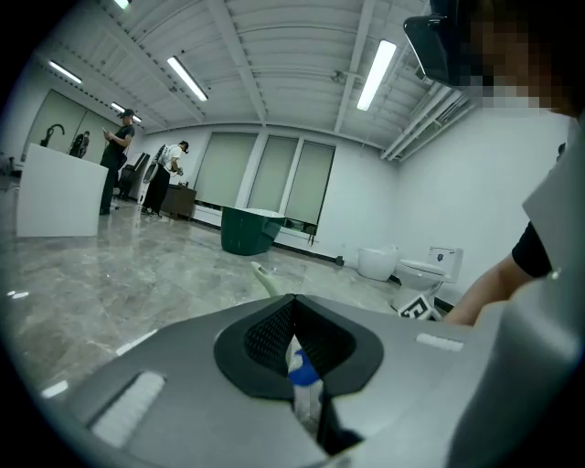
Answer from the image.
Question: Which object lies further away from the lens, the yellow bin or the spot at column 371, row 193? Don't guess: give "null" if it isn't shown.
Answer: null

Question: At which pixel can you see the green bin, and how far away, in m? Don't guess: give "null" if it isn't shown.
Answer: column 249, row 229, 1.50 m

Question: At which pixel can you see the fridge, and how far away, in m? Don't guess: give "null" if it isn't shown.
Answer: null

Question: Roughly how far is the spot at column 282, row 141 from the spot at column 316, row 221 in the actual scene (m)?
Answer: Close to 2.11 m.

